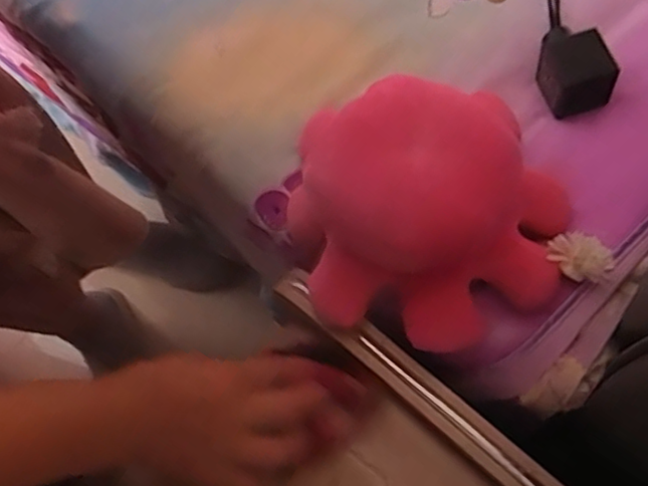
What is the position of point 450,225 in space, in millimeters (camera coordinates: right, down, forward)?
(74, -10, 365)

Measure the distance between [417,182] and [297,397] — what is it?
0.534 feet

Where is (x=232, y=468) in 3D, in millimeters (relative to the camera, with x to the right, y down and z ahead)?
(-57, 140, 391)

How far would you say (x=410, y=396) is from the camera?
0.424 meters

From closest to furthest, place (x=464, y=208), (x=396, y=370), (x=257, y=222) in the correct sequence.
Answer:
1. (x=464, y=208)
2. (x=396, y=370)
3. (x=257, y=222)

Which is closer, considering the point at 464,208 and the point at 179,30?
the point at 464,208

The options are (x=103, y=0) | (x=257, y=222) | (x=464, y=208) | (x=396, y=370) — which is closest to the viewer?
(x=464, y=208)

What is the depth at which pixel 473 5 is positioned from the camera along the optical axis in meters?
0.534

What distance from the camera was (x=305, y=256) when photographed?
49.6 centimetres

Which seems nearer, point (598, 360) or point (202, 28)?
point (598, 360)

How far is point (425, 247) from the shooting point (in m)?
0.373

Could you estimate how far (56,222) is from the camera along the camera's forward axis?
0.448 metres

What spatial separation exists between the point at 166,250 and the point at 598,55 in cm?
67.9

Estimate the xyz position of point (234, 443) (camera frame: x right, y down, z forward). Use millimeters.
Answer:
(-55, 124, 390)

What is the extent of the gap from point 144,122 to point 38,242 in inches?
6.28

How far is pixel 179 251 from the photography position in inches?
37.22

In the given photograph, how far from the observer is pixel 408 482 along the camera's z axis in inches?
16.52

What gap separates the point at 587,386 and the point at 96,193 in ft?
1.202

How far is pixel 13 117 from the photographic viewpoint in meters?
0.401

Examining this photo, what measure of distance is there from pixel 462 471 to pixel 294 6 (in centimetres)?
39.5

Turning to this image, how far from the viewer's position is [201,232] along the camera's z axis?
86.7 cm

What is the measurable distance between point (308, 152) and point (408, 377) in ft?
0.551

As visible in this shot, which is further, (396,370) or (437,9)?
(437,9)
